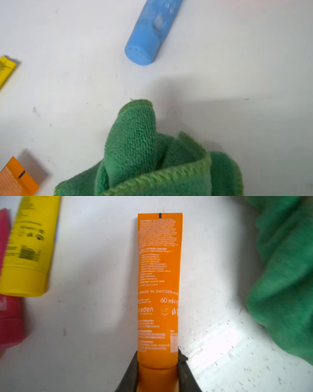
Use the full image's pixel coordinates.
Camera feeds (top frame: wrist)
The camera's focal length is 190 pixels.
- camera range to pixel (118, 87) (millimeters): 179
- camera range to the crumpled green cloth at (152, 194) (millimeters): 64
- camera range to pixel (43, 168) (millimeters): 171
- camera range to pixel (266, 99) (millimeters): 152
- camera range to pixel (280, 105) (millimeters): 149
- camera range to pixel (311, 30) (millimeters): 159
